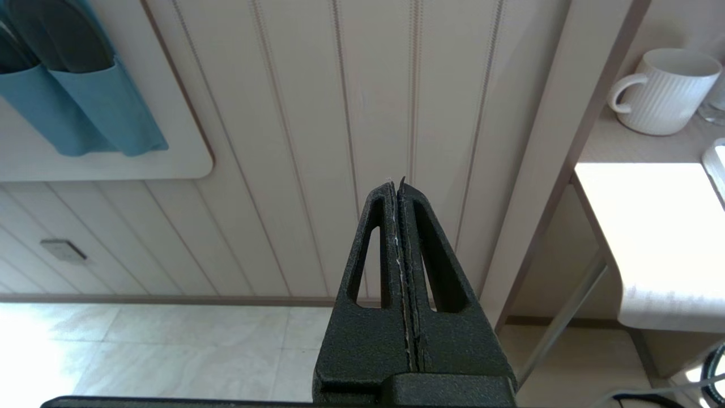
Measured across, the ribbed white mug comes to 90 millimeters.
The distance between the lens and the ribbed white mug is 490 millimeters.
